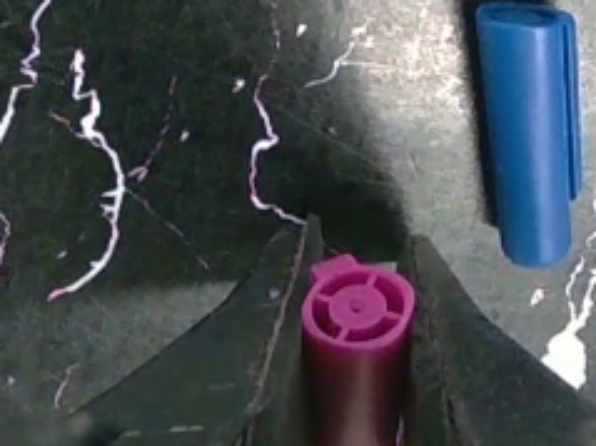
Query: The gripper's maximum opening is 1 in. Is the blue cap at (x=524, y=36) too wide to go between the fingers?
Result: no
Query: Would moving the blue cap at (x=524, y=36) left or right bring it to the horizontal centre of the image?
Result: left
